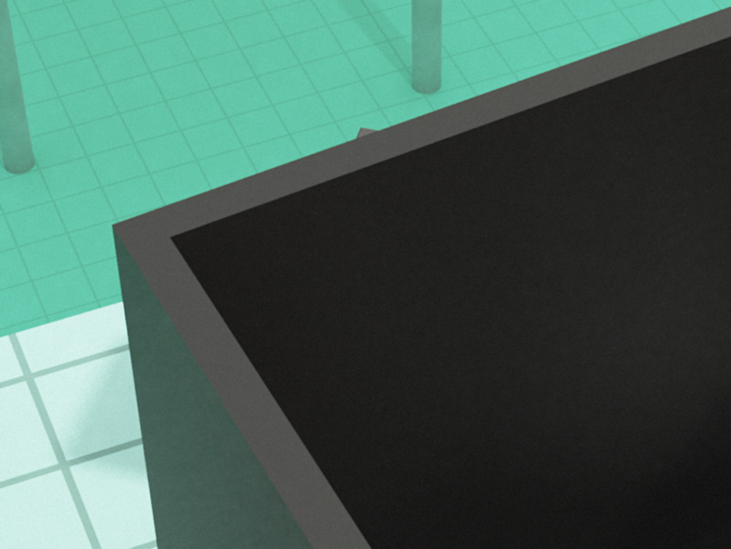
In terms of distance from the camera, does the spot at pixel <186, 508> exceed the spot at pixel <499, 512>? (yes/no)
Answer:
no
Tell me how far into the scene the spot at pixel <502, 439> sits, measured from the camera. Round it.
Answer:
24 in
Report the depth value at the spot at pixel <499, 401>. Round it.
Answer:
24 in
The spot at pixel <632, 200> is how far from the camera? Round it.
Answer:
23 in
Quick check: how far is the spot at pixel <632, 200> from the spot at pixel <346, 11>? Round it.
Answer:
59 in
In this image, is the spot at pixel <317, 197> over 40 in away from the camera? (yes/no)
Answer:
no
